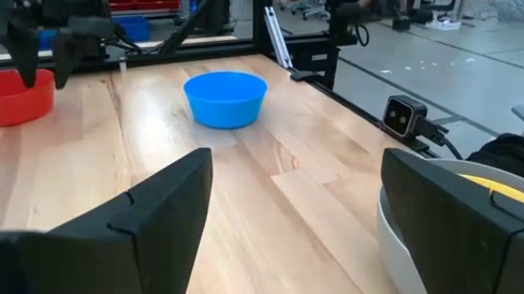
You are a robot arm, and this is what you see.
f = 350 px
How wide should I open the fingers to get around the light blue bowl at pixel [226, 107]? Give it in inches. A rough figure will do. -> roughly 4 in
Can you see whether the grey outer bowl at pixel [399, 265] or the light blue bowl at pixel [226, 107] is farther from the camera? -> the light blue bowl
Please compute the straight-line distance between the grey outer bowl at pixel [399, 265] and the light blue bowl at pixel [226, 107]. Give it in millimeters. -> roughly 291 mm
